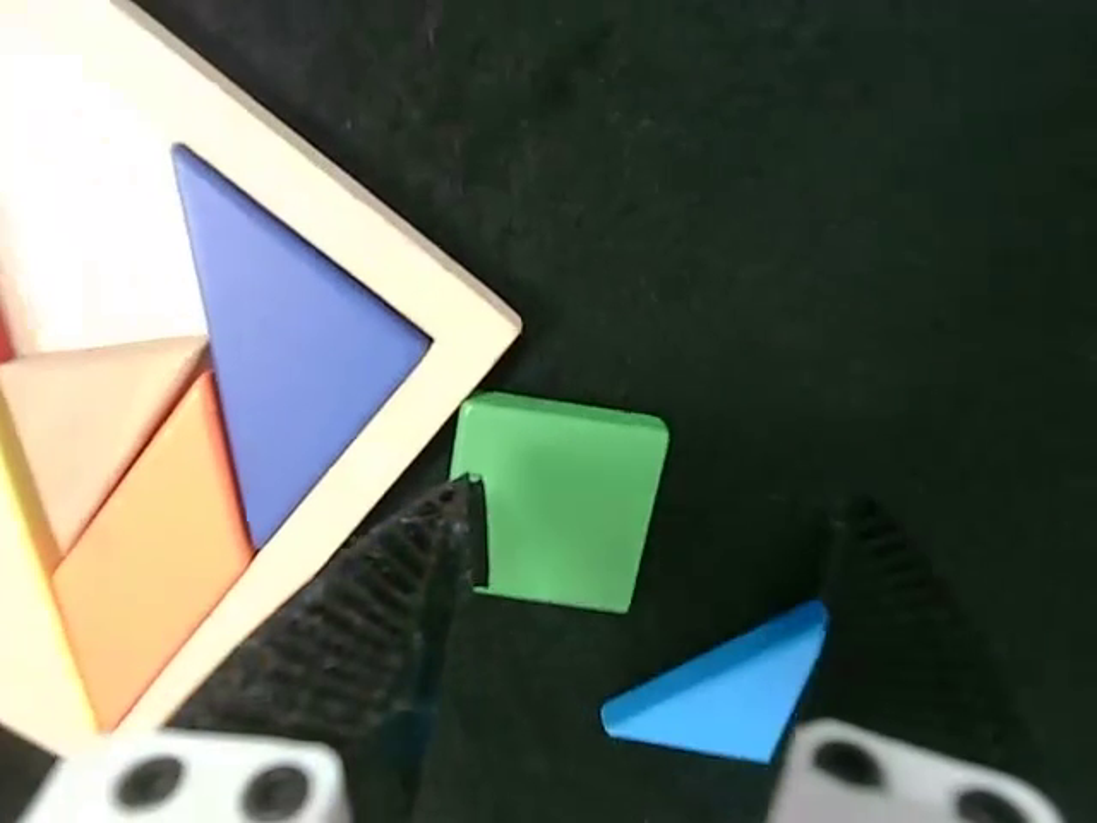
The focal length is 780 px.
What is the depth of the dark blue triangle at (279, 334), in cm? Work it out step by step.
Real span ~ 3.1 cm
Endpoints: (210, 348), (397, 312)
Span in the image = sqrt((397 - 210)**2 + (348 - 312)**2) = 190 px
Depth = focal length * real span / span in the image = 780 * 3.1 / 190 = 12.7 cm
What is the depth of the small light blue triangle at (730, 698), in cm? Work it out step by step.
Real span ~ 2.6 cm
Endpoints: (707, 652), (763, 764)
Span in the image = sqrt((763 - 707)**2 + (764 - 652)**2) = 125 px
Depth = focal length * real span / span in the image = 780 * 2.6 / 125 = 16.2 cm
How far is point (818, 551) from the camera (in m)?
0.149
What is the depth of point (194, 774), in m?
0.074
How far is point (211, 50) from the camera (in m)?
0.118
